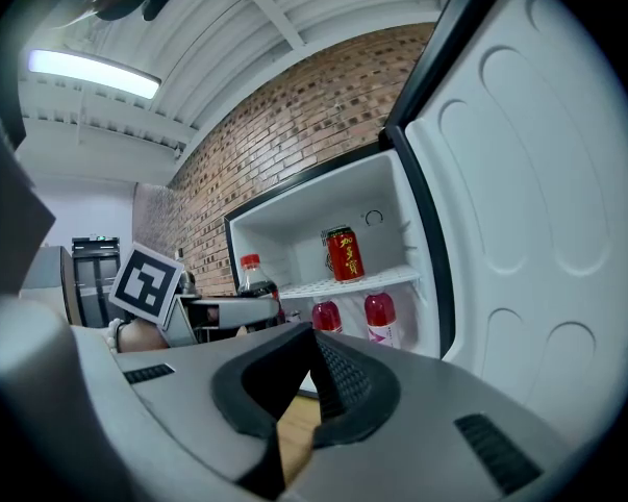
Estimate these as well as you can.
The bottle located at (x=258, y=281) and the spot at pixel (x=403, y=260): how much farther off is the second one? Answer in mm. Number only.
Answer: 154
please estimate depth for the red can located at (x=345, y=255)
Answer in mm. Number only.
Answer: 315
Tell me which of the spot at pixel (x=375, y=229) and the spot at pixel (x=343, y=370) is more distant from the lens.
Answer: spot at pixel (x=375, y=229)
